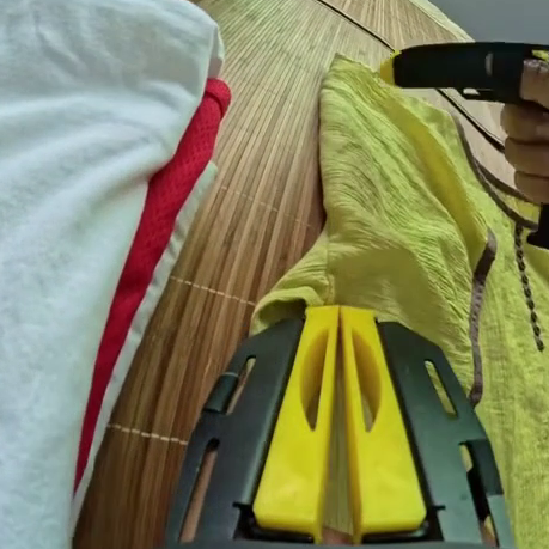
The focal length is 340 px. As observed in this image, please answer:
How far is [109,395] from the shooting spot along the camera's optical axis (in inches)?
4.91

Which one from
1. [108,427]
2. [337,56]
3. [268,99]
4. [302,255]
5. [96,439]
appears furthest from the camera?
[337,56]

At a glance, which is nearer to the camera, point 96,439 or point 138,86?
point 96,439

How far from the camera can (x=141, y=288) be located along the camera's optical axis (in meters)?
0.136

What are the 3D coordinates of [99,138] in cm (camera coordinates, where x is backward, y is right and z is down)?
(-12.8, -7.4, -5.7)

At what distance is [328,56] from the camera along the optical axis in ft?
1.245

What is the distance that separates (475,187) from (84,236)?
0.463 metres

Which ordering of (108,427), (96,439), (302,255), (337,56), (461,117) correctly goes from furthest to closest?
(461,117) > (337,56) > (302,255) > (108,427) > (96,439)

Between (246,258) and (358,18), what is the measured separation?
0.564 metres

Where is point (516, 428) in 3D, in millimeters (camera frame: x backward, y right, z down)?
(-251, 236, 150)

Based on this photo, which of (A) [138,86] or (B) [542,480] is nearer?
(A) [138,86]

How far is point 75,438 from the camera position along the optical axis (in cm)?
8.7

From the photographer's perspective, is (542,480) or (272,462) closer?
(272,462)

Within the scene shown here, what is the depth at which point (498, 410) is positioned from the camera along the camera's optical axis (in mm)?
249

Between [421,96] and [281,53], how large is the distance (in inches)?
10.19

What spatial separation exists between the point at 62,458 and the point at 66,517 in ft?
0.062

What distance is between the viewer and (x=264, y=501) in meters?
0.060

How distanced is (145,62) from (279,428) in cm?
16.8

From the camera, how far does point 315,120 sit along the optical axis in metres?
0.308

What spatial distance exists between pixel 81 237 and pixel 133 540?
5.24 inches

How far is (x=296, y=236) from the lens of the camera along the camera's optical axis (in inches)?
9.36

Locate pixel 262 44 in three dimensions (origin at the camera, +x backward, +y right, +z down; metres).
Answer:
(-0.331, -0.023, -0.254)

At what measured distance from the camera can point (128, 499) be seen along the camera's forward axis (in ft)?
0.424
